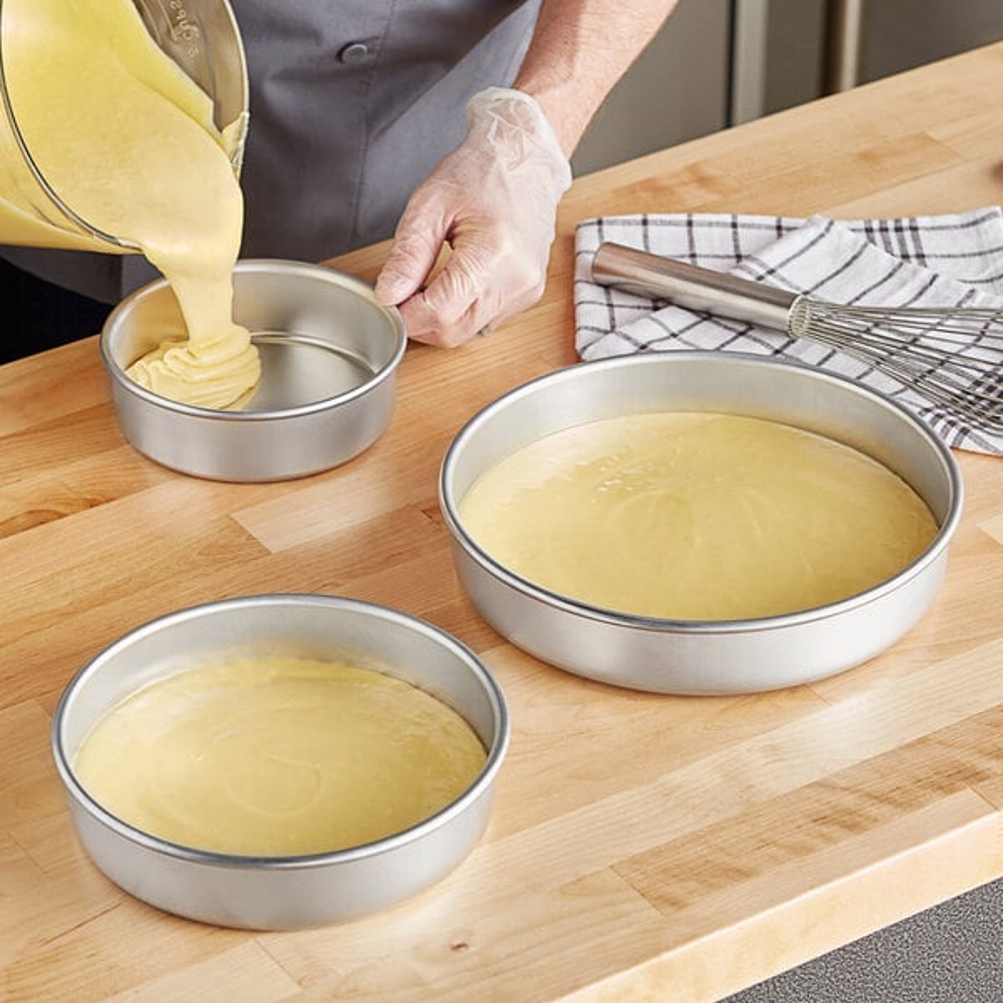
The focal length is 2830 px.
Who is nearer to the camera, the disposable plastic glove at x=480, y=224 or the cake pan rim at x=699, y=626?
The cake pan rim.

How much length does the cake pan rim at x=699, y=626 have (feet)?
Around 0.8 ft.

